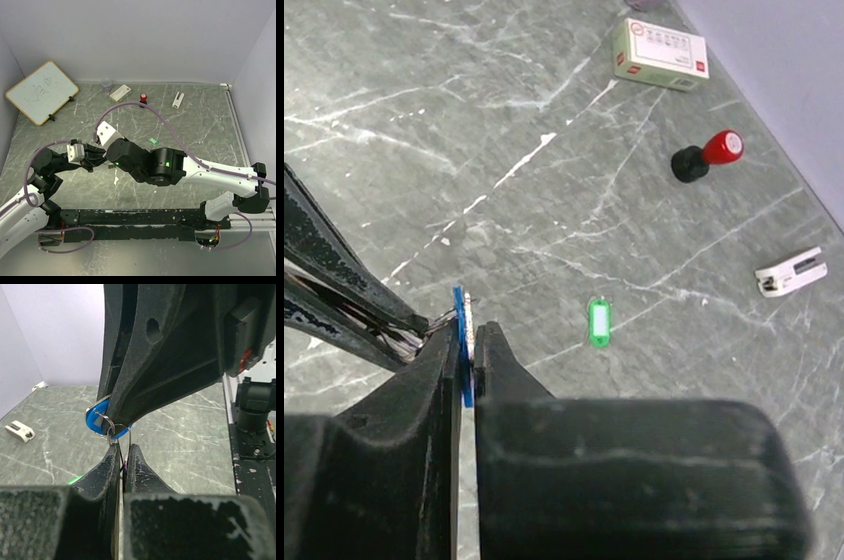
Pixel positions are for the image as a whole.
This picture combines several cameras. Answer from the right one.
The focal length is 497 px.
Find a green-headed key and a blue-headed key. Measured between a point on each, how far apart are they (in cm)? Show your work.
Green-headed key: pixel (599, 320), depth: about 50.9 cm
Blue-headed key: pixel (461, 335), depth: about 12.7 cm
Difference across the image: about 12.2 cm
Depth difference = 50.9 - 12.7 = 38.2 cm
Straight-line distance = sqrt(difference across the image^2 + depth difference^2) = sqrt(12.2^2 + 38.2^2) = 40.1 cm
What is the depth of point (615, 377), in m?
0.511
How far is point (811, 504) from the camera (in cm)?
58.7
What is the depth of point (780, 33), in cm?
59.6
